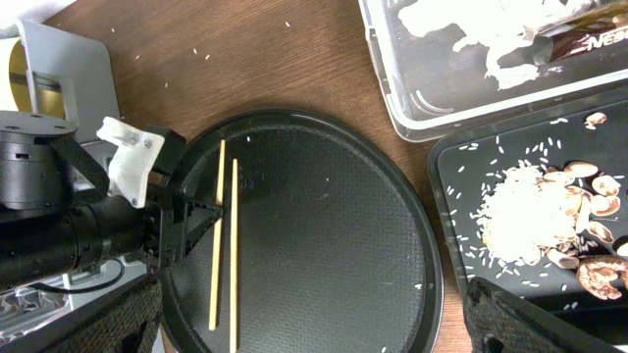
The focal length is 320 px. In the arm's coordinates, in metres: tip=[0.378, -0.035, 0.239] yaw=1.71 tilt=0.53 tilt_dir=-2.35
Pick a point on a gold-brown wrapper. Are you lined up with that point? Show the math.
Gold-brown wrapper: at (579, 39)
Spot straight below the gripper: (391, 206)
Offset right in the picture ≈ 0.142 m
Offset up in the picture ≈ 0.138 m
Picture right, in the arm's axes = (cos(yaw), sin(yaw)) = (cos(1.71), sin(1.71)) = (-0.139, 0.990)
Picture up, in the arm's axes = (-sin(yaw), cos(yaw)) = (-0.990, -0.139)
Move = offset right * picture right + offset up * picture up = 0.142 * (-0.139, 0.990) + 0.138 * (-0.990, -0.139) = (-0.156, 0.121) m
Goal = tip + move = (0.378, -0.035) + (-0.156, 0.121) = (0.222, 0.086) m
Length of the move = sqrt((-0.156)^2 + 0.121^2) = 0.197 m
Lined up (within 0.02 m)? 0.197 >= 0.02, so no
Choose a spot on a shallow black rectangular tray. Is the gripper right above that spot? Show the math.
Shallow black rectangular tray: at (451, 195)
Spot straight below the gripper: (391, 206)
Offset right in the picture ≈ 0.056 m
Offset up in the picture ≈ 0.012 m
Picture right, in the arm's axes = (cos(yaw), sin(yaw)) = (cos(1.71), sin(1.71)) = (-0.139, 0.990)
Picture up, in the arm's axes = (-sin(yaw), cos(yaw)) = (-0.990, -0.139)
Move = offset right * picture right + offset up * picture up = 0.056 * (-0.139, 0.990) + 0.012 * (-0.990, -0.139) = (-0.020, 0.054) m
Goal = tip + move = (0.378, -0.035) + (-0.020, 0.054) = (0.358, 0.019) m
Length of the move = sqrt((-0.020)^2 + 0.054^2) = 0.058 m
Lined up (within 0.02 m)? 0.058 >= 0.02, so no
